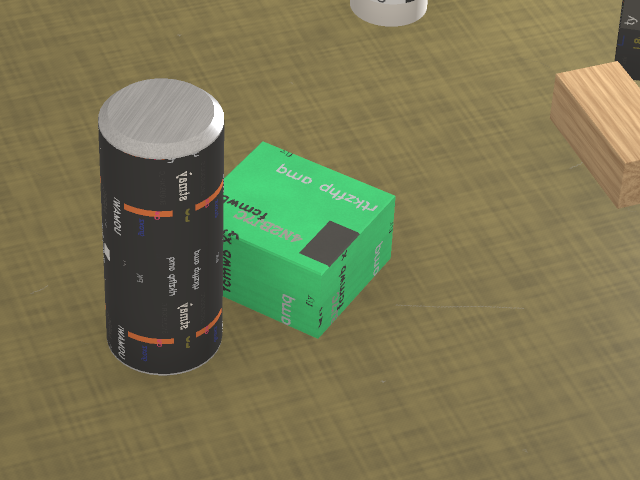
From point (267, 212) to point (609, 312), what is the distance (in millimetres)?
169

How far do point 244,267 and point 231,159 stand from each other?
11.3 centimetres

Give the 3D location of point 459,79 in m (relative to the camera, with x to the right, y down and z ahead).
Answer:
(0.075, -0.086, 1.135)

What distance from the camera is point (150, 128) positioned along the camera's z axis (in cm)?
87.6

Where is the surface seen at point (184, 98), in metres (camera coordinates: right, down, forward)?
(-0.057, -0.060, 0.893)

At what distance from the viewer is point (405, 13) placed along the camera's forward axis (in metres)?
1.166

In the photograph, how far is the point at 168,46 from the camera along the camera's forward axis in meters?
1.148

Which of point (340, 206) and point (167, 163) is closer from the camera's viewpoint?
point (167, 163)

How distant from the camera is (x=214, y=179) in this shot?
0.893m

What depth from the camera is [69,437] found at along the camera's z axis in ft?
3.037

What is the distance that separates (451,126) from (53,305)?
0.242 metres

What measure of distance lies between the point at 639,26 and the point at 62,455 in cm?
40.2

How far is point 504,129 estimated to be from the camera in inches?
43.45

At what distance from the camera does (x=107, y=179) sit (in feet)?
2.925

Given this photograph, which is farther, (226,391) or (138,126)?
(226,391)

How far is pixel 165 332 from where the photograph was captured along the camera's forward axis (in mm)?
934

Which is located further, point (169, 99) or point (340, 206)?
point (340, 206)
